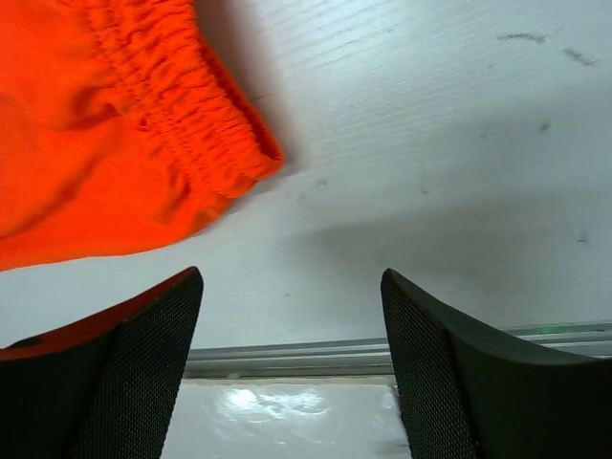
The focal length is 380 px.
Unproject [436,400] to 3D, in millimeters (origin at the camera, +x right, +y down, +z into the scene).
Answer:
(31, 39, 88)

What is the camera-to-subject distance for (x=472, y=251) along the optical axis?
0.184 m

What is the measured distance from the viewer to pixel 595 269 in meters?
0.170

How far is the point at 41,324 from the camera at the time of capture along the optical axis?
34.6 centimetres

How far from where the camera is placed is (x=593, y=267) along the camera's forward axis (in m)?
0.170

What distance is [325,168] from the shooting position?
185 millimetres

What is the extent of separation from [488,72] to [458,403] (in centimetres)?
12.7

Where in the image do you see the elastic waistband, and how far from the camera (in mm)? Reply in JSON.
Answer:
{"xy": [191, 105], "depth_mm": 158}

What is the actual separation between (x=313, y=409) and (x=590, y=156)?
9.14 inches

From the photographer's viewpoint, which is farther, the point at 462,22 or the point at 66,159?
the point at 66,159

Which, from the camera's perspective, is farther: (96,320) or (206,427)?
(206,427)

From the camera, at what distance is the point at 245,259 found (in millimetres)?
230

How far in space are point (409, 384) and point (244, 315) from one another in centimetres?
16.3

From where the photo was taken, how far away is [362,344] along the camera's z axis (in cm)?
23.6

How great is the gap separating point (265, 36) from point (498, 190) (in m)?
0.124

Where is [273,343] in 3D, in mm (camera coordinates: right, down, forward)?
(-23, 76, 261)

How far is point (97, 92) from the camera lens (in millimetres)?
172

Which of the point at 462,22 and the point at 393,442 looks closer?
the point at 462,22
